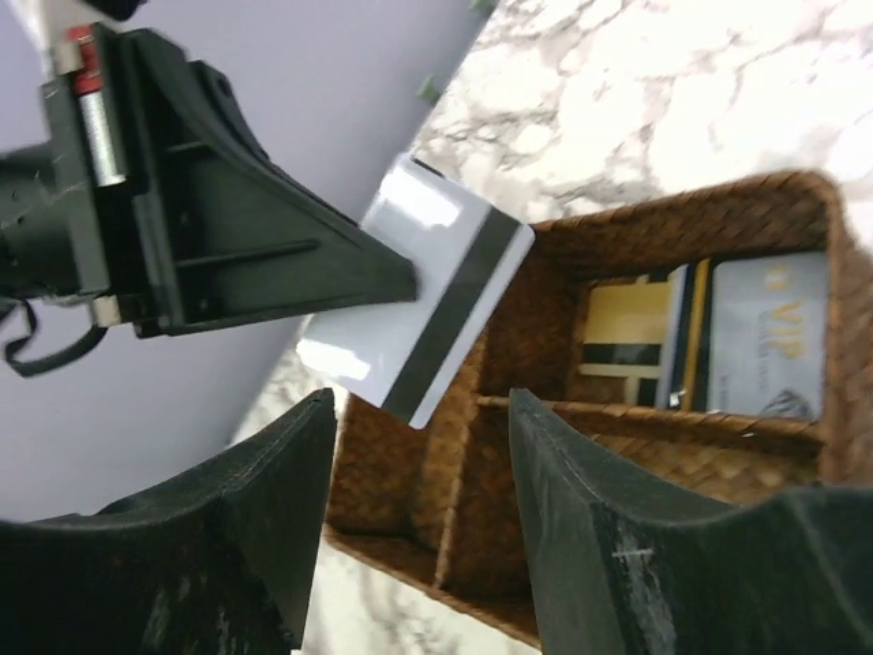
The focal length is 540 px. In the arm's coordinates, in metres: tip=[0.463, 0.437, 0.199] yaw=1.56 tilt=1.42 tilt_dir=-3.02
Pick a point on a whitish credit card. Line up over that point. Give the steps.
Whitish credit card: pixel (768, 299)
Spot straight below the gripper: (676, 493)
Offset right in the picture ≈ 0.067 m
Offset up in the picture ≈ 0.077 m
Picture right, in the arm's axes = (cos(yaw), sin(yaw)) = (cos(1.56), sin(1.56)) = (0.011, 1.000)
Picture up, in the arm's axes = (-sin(yaw), cos(yaw)) = (-1.000, 0.011)
Move = offset right × picture right + offset up × picture up = 0.067 × (0.011, 1.000) + 0.077 × (-1.000, 0.011) = (-0.076, 0.068) m
Goal = tip + move = (0.463, 0.437) + (-0.076, 0.068) = (0.387, 0.505) m
Distance to move = √((-0.076)² + 0.068²) = 0.102 m
Lined up to begin with (within 0.02 m)? 0.102 ≥ 0.02, so no
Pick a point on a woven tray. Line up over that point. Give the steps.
Woven tray: pixel (423, 508)
Spot straight below the gripper: (676, 493)
Offset right in the picture ≈ -0.175 m
Offset up in the picture ≈ 0.017 m (as if seen from straight overhead; perspective puts the point's pixel below the landing spot)
Picture right, in the arm's axes = (cos(yaw), sin(yaw)) = (cos(1.56), sin(1.56)) = (0.011, 1.000)
Picture up, in the arm's axes = (-sin(yaw), cos(yaw)) = (-1.000, 0.011)
Move = offset right × picture right + offset up × picture up = -0.175 × (0.011, 1.000) + 0.017 × (-1.000, 0.011) = (-0.019, -0.175) m
Goal = tip + move = (0.463, 0.437) + (-0.019, -0.175) = (0.444, 0.262) m
Distance to move = √((-0.019)² + (-0.175)²) = 0.176 m
Lined up to begin with (within 0.02 m)? 0.176 ≥ 0.02, so no
